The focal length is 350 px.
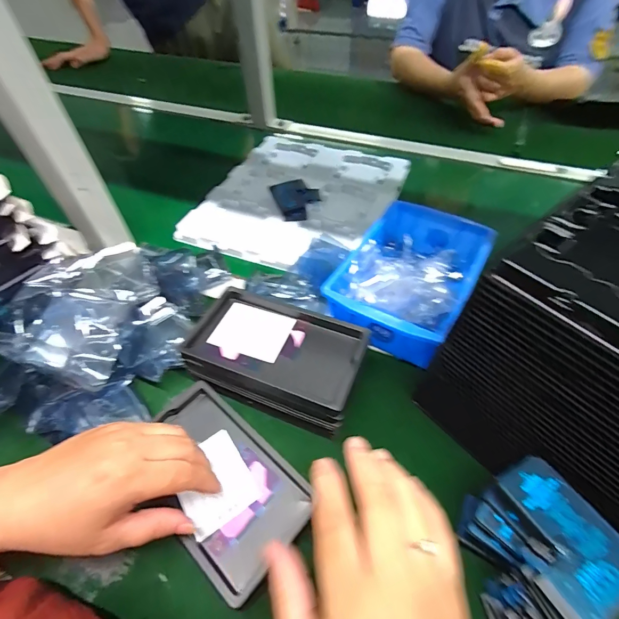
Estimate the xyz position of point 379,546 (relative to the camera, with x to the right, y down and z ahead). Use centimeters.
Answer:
(3.3, 11.2, 16.5)

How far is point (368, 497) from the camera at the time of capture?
0.592ft

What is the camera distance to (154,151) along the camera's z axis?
0.777 m

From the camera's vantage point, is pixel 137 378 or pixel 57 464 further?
pixel 137 378

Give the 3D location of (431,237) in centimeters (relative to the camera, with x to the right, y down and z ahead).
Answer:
(16.1, -9.5, 46.0)

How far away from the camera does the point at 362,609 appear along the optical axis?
0.148 metres

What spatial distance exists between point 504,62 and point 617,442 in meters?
0.715

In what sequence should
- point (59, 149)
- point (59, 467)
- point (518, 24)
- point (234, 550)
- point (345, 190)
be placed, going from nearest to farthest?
point (59, 467)
point (234, 550)
point (59, 149)
point (345, 190)
point (518, 24)

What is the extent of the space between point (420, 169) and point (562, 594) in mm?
761

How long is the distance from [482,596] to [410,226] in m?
0.380

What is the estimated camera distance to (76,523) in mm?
208

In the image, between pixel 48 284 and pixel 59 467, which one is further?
pixel 48 284

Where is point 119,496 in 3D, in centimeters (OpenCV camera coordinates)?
(-11.5, 11.3, 21.1)

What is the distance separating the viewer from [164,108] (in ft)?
2.780

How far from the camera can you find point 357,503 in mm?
182

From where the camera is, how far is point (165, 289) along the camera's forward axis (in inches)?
16.50

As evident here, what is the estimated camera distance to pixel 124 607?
0.822ft

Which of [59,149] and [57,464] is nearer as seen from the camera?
[57,464]

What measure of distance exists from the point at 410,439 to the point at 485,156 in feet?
1.830

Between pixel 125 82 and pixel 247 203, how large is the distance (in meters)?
0.780

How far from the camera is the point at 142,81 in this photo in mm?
965

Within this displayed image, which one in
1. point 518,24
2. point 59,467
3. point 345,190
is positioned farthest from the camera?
point 518,24

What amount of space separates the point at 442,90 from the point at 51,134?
30.34 inches
